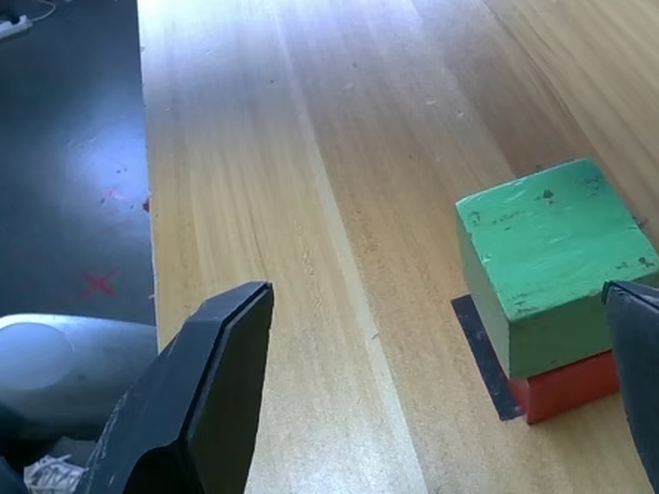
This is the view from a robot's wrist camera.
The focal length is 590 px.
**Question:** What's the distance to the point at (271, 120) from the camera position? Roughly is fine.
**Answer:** 33 cm

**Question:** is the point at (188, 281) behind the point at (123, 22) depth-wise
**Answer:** No

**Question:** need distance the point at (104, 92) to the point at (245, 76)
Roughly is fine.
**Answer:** 178 cm

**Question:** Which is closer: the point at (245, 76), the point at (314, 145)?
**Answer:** The point at (314, 145)

